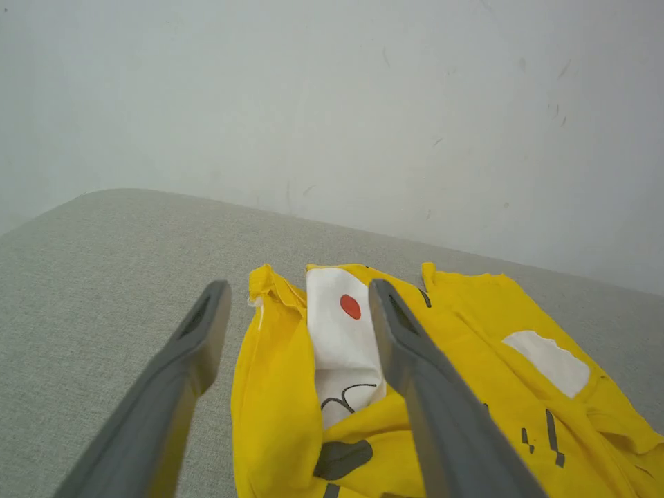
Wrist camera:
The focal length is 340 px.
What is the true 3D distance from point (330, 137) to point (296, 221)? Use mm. 197 mm or so.
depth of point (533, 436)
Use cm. Depth: 21.0 cm.
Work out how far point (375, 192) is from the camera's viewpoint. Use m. It's about 0.624 m away.
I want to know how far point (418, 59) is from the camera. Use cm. I'd say 51.4 cm.
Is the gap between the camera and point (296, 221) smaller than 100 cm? yep
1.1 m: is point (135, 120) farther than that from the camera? nope
